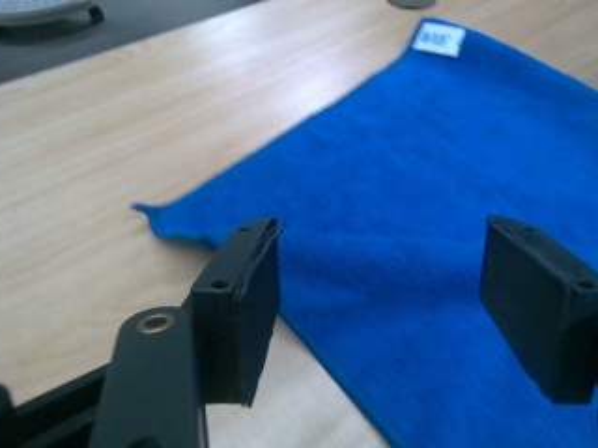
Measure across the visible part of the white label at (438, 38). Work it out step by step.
True span ≈ 3.6 cm
Edge pixels: (417, 34), (461, 43)
Span in the image = √((461 − 417)² + (43 − 34)²) = 45 px
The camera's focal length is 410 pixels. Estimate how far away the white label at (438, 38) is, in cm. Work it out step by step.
Depth = focal length × true span / span in the image = 410 × 3.6 / 45 = 32.8 cm
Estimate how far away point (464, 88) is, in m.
0.291
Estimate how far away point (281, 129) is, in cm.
26.9
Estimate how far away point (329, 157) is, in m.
0.250
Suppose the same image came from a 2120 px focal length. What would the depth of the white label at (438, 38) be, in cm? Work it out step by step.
Depth = focal length × true span / span in the image = 2120 × 3.6 / 45 = 169.6 cm
